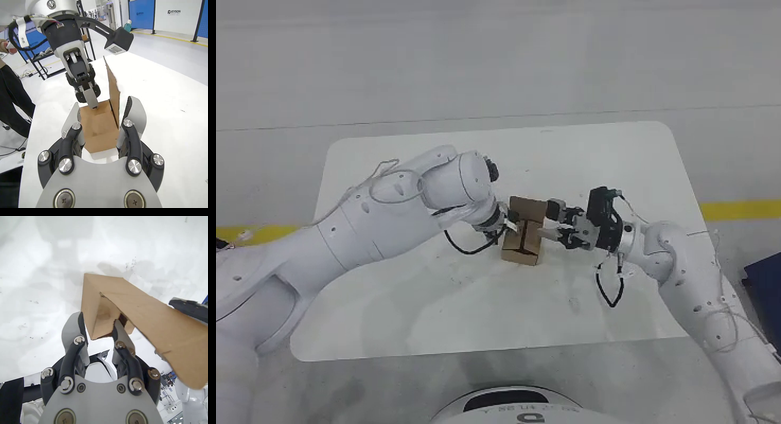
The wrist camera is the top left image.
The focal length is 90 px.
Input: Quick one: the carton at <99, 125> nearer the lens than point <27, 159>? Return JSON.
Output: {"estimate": true}
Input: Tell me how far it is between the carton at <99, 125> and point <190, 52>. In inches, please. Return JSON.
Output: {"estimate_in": 98.2}
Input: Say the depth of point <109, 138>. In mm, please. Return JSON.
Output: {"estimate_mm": 189}
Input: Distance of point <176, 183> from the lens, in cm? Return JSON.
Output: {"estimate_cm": 15.9}
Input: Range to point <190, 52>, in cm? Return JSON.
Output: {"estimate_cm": 171.0}
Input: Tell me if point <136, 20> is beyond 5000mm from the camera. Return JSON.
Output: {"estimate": false}
